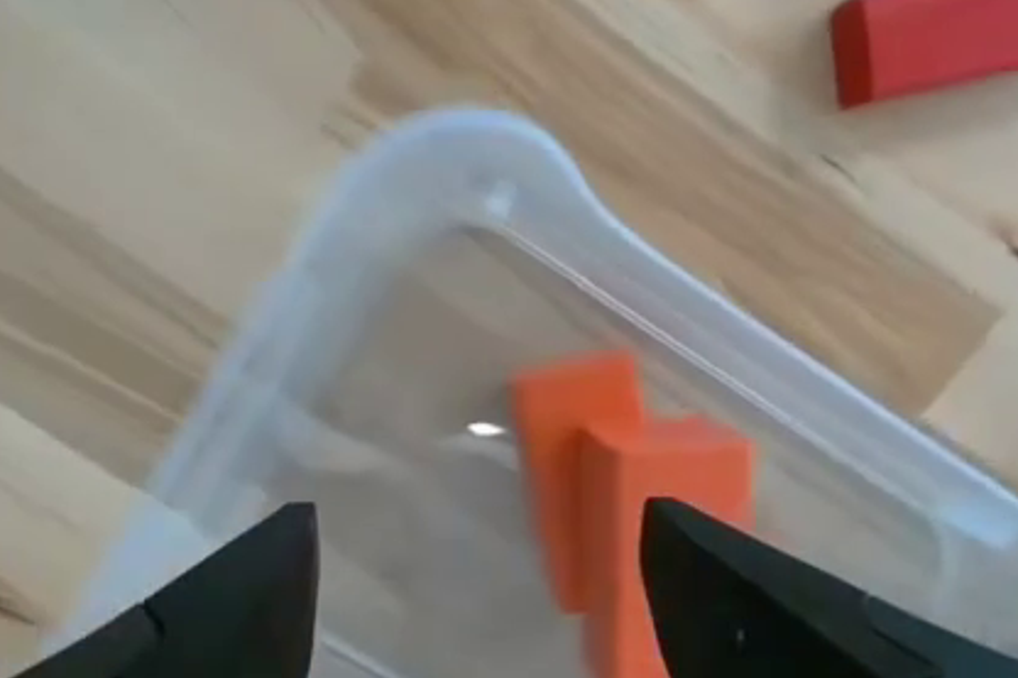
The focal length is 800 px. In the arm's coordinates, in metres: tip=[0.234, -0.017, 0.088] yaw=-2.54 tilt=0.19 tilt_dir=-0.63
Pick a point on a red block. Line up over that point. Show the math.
Red block: pixel (972, 23)
Where the gripper would land: (481, 397)
Offset right in the picture ≈ 0.109 m
Offset up in the picture ≈ 0.089 m
Picture right, in the arm's axes = (cos(yaw), sin(yaw)) = (cos(-2.54), sin(-2.54)) = (-0.824, -0.566)
Picture up, in the arm's axes = (-sin(yaw), cos(yaw)) = (0.566, -0.824)
Move = offset right · picture right + offset up · picture up = 0.109 · (-0.824, -0.566) + 0.089 · (0.566, -0.824) = (-0.039, -0.135) m
Goal = tip + move = (0.234, -0.017) + (-0.039, -0.135) = (0.195, -0.152) m
Distance to move = √((-0.039)² + (-0.135)²) = 0.141 m
Lined up before the move (within 0.02 m)? 0.141 ≥ 0.02, so no
